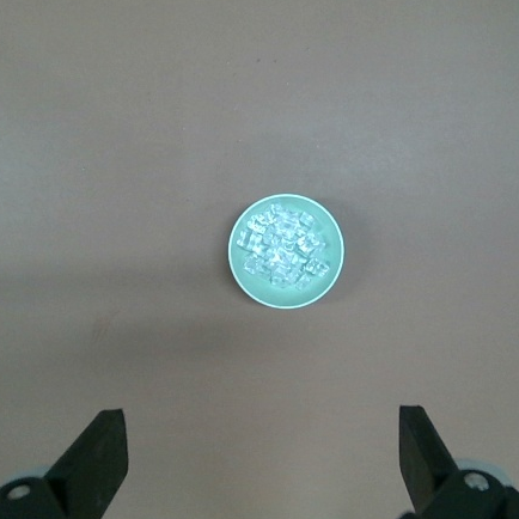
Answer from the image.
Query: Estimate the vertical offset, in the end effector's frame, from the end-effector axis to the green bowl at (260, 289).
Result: 1.5 in down
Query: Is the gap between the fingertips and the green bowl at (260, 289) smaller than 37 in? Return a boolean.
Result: true
